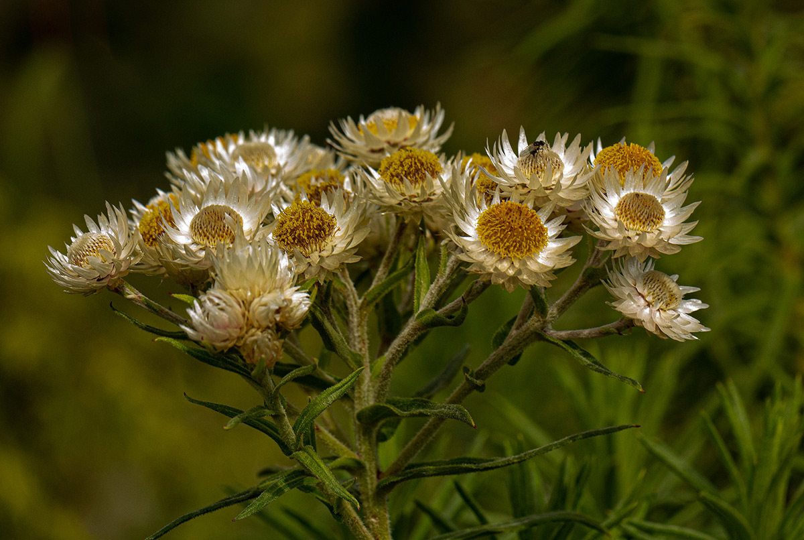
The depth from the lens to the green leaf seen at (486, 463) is 18.2 centimetres.
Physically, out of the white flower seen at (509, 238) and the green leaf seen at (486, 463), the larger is the green leaf.
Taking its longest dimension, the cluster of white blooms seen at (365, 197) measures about 13.7 centimetres.
